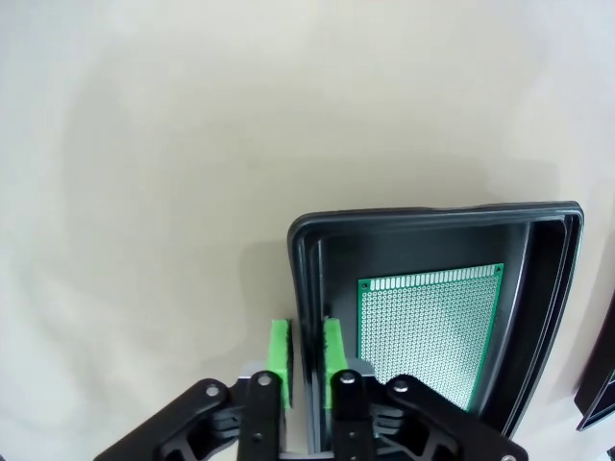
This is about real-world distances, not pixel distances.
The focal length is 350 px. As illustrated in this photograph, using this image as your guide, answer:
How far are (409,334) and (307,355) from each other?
0.068 m

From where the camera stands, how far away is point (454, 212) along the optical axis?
0.398 ft

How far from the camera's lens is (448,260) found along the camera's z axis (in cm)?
15.9

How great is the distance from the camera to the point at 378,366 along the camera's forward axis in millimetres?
176

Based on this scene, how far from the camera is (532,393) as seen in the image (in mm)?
159

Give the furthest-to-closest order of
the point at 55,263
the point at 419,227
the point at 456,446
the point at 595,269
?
the point at 595,269 > the point at 55,263 > the point at 419,227 > the point at 456,446

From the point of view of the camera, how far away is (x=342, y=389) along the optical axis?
3.99 inches

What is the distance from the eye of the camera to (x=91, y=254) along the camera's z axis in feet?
0.479

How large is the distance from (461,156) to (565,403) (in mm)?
260

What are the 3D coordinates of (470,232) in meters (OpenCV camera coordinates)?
(0.078, -0.001, 0.155)

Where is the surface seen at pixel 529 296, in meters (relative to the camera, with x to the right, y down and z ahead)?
(0.121, 0.034, 0.160)

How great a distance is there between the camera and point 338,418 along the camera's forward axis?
8.8 centimetres

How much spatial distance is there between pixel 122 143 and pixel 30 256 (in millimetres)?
88

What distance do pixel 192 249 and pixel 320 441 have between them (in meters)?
0.116

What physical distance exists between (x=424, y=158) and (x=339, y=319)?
8.5 cm

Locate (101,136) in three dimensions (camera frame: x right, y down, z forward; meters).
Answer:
(-0.091, -0.043, 0.129)

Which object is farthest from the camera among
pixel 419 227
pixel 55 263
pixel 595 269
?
pixel 595 269

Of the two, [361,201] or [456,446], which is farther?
[361,201]

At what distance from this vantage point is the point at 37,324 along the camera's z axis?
157mm

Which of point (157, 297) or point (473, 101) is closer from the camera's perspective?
point (473, 101)

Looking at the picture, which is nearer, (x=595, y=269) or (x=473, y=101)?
(x=473, y=101)

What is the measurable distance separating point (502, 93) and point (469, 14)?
0.131 ft

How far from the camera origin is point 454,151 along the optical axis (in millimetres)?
143
